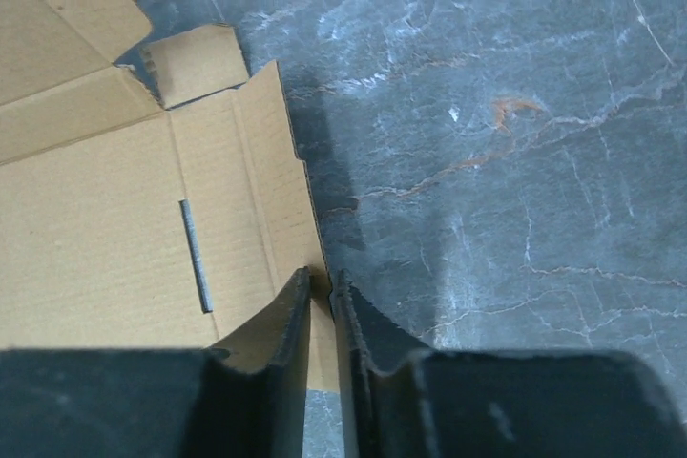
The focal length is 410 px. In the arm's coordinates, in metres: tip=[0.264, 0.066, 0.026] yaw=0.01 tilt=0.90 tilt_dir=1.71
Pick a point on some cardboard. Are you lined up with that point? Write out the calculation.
Cardboard: at (65, 166)
Where the gripper would land if lowered vertically: (330, 271)
Offset right in the image ≈ -0.122 m
Offset up in the image ≈ 0.046 m
Image right, in the arm's axes = (cos(yaw), sin(yaw)) = (cos(0.01), sin(0.01)) = (1.000, 0.010)
Image up, in the arm's axes = (-sin(yaw), cos(yaw)) = (-0.010, 1.000)
Move = offset right × image right + offset up × image up = -0.122 × (1.000, 0.010) + 0.046 × (-0.010, 1.000) = (-0.122, 0.045) m
New position = tip + move = (0.264, 0.066) + (-0.122, 0.045) = (0.142, 0.111) m
Length of the move = √((-0.122)² + 0.045²) = 0.130 m
Lined up (within 0.02 m)? 0.130 ≥ 0.02, so no
